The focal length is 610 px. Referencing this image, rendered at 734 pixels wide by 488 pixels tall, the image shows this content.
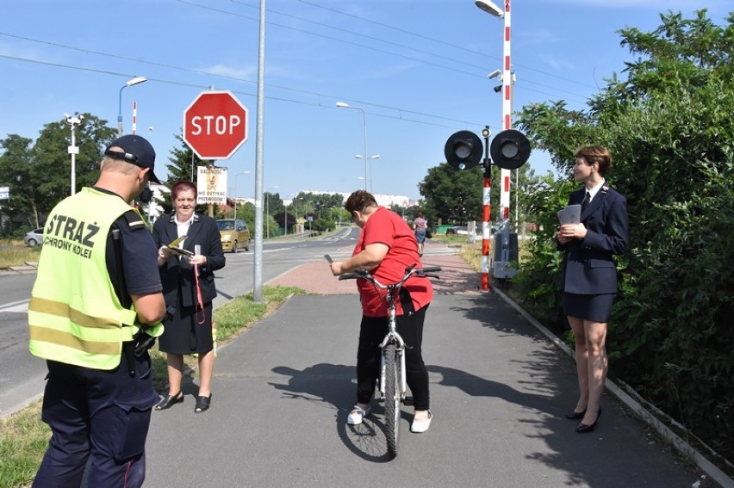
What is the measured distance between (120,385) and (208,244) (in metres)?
2.68

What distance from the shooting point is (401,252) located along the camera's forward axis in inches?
170

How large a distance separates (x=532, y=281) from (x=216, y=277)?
10.3 meters

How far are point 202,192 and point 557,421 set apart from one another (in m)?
7.38

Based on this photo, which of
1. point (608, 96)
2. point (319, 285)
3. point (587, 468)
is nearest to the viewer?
point (587, 468)

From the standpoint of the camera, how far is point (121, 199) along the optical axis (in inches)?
96.6

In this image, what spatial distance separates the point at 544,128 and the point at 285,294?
5.70m

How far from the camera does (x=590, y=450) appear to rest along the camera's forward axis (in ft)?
12.7

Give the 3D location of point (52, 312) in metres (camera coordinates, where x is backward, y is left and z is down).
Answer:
(-2.38, 1.24, 0.27)

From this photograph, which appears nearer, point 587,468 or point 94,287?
point 94,287

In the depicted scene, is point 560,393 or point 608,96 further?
point 608,96

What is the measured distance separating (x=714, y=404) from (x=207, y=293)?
3.75 meters

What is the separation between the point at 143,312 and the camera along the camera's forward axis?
2420mm

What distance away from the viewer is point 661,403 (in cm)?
471

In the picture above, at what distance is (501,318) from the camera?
8695 millimetres

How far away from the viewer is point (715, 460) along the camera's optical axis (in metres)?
3.56

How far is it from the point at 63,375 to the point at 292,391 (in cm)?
308

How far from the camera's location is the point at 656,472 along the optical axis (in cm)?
351

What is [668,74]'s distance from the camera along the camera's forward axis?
23.6 feet

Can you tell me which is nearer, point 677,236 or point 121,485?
point 121,485

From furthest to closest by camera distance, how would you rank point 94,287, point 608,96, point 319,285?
point 319,285
point 608,96
point 94,287

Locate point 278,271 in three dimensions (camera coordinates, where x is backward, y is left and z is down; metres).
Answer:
(-17.72, 2.59, 0.81)

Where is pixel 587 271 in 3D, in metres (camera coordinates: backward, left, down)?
(-4.16, -1.52, 0.19)
